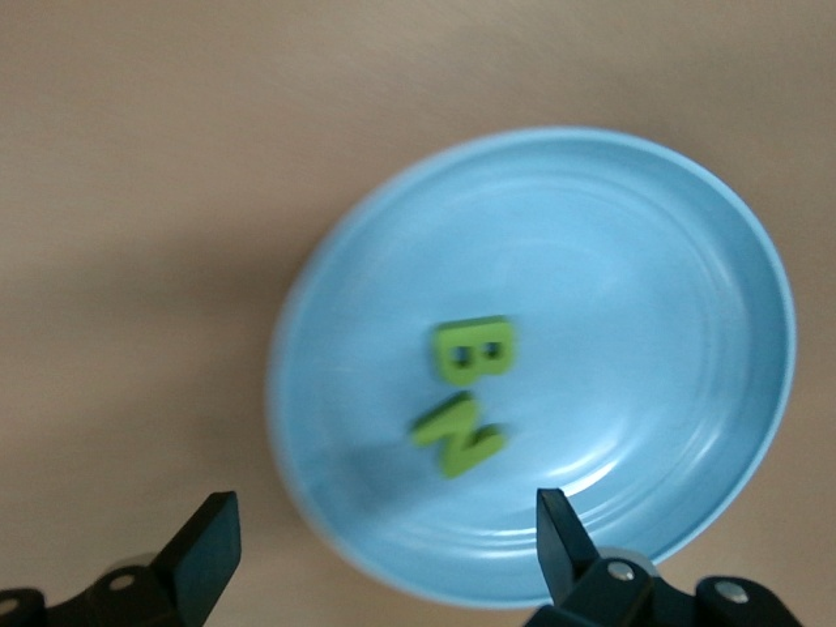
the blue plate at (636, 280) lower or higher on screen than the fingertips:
higher
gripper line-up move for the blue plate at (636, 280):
right by 9.4 cm; up by 6.9 cm
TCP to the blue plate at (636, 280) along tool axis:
3.7 cm
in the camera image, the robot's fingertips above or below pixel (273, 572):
above
